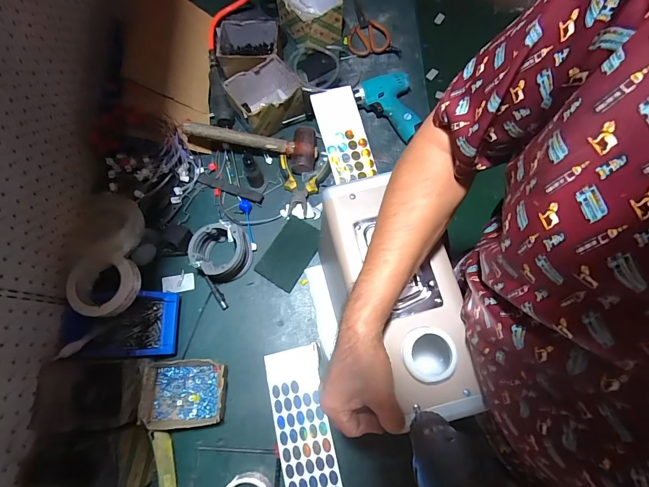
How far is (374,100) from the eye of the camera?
775 mm

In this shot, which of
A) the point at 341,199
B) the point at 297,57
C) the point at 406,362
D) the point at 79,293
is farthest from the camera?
the point at 297,57

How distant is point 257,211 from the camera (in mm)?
727

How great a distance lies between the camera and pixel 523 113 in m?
0.25

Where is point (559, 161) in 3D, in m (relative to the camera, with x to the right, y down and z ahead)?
(0.137, -0.048, 0.195)

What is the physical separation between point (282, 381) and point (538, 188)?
21.80 inches

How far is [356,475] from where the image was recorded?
0.59m

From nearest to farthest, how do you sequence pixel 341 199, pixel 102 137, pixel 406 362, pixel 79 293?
pixel 406 362 < pixel 341 199 < pixel 79 293 < pixel 102 137

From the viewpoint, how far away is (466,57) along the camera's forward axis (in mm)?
1930

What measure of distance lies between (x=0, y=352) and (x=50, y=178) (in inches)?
11.30

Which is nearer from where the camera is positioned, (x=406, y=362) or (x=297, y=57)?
(x=406, y=362)

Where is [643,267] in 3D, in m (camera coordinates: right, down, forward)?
(0.146, 0.011, 0.153)

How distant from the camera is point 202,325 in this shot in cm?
65.9

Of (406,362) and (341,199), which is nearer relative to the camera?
(406,362)

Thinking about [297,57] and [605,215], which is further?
[297,57]

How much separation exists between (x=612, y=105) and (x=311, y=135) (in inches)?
24.39

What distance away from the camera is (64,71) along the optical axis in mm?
618

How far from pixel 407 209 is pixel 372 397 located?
0.20 metres

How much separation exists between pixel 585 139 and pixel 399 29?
0.86 meters

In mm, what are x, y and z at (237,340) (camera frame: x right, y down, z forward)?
(-171, 189, 657)

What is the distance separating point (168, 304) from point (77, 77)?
0.47 metres

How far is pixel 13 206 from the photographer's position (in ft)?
1.69

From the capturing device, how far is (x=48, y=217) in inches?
22.64
